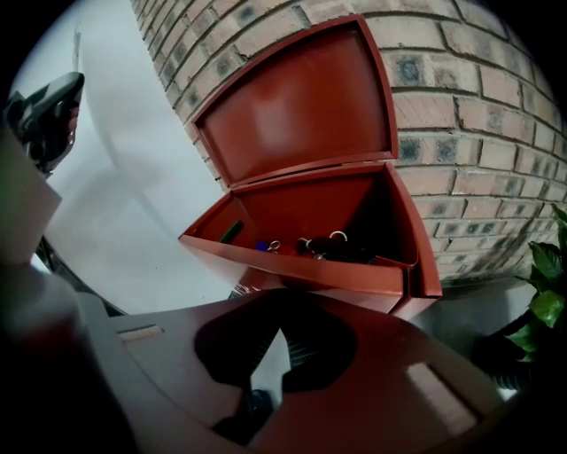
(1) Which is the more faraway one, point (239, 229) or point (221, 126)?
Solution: Point (239, 229)
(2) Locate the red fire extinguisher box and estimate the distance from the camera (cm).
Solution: (301, 265), 9 cm
